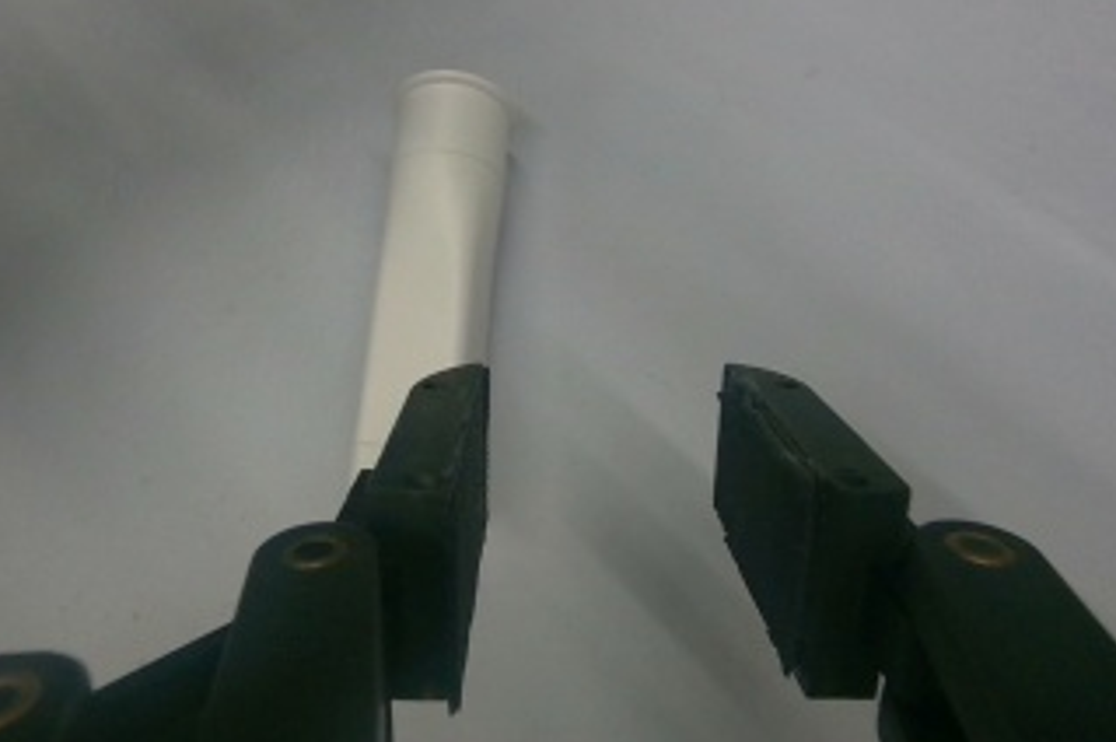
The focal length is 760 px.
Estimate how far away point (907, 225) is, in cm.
14.8
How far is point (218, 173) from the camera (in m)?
0.189
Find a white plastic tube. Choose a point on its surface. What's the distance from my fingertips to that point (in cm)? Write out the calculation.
Where the fingertips would meet: at (597, 424), depth ~ 11.2 cm
White plastic tube: at (428, 334), depth ~ 13.8 cm
Forward = object depth - fingertip depth = 13.8 - 11.2 = 2.6 cm
Right of the fingertips ~ -2.9 cm
Down from the fingertips ~ -1.5 cm
Total distance = sqrt(forward**2 + right**2 + down**2) = sqrt(2.6**2 + (-2.9)**2 + (-1.5)**2) = 4.2 cm
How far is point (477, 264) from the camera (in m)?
0.144
